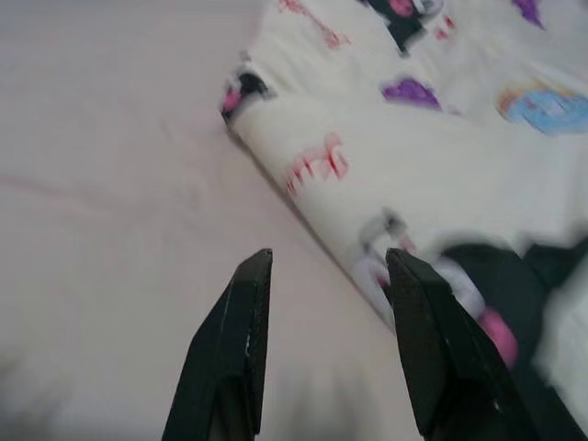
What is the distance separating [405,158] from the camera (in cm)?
37.5

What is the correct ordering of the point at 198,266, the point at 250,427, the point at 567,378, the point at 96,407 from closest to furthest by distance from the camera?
the point at 250,427, the point at 567,378, the point at 96,407, the point at 198,266

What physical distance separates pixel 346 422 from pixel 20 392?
0.287m

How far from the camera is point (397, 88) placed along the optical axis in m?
0.539

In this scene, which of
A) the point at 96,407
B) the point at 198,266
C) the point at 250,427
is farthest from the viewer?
the point at 198,266

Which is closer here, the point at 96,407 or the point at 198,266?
the point at 96,407

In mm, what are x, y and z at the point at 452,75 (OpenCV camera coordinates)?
(244, -214, 563)

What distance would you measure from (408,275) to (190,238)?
37.0cm

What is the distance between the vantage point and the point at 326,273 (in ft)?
1.307

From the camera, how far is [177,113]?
1.904 ft

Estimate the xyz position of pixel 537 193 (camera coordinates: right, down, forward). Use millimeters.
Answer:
(222, -21, 335)

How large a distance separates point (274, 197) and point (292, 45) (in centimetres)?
27.4

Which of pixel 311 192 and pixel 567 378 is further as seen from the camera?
pixel 311 192

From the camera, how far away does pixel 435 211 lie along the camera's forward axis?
34.0cm

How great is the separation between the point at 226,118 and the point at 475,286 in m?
0.355

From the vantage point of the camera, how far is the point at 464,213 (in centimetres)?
33.4

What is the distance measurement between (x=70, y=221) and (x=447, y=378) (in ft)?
1.586

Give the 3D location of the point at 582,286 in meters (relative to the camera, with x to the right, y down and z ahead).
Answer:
(0.216, 0.052, 0.274)

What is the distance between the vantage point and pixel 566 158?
13.95 inches

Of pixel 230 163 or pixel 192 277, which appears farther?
pixel 230 163

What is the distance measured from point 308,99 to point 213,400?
1.329ft

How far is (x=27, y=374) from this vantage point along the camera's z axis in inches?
13.32

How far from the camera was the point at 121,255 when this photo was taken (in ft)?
1.373
